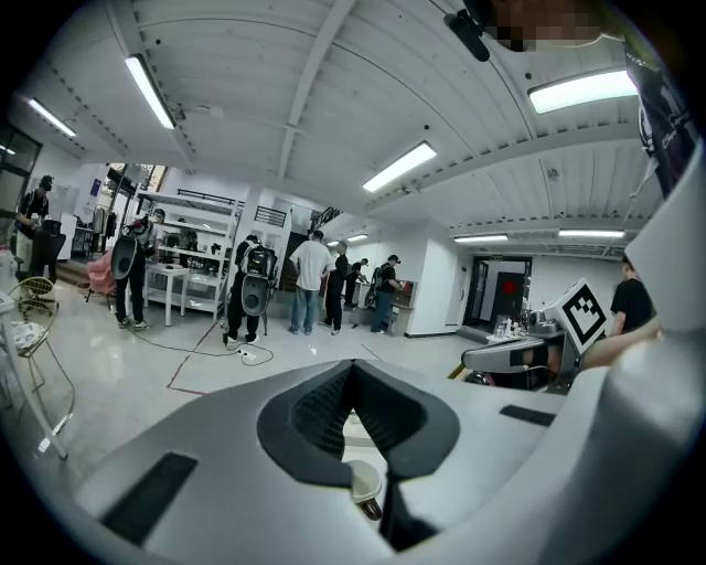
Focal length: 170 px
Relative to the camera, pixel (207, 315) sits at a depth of 2.33 m.
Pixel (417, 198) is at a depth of 2.88 m.
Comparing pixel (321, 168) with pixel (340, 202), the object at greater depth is pixel (340, 202).
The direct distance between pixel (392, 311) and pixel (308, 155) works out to 3.51 m.
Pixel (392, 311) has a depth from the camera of 3.72 m.
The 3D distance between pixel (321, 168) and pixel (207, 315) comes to 3.25 m.
